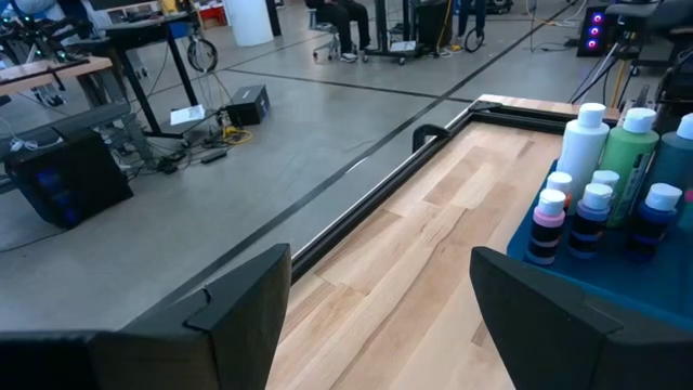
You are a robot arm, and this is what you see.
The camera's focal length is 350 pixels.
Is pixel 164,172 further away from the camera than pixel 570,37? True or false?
false

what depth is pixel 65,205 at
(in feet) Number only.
7.3

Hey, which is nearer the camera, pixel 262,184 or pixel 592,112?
pixel 592,112

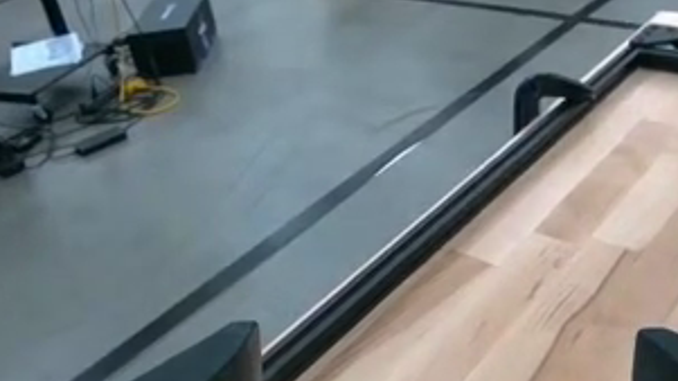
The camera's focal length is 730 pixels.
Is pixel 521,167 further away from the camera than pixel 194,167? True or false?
false

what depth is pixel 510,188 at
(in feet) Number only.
2.1

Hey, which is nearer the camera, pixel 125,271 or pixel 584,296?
pixel 584,296

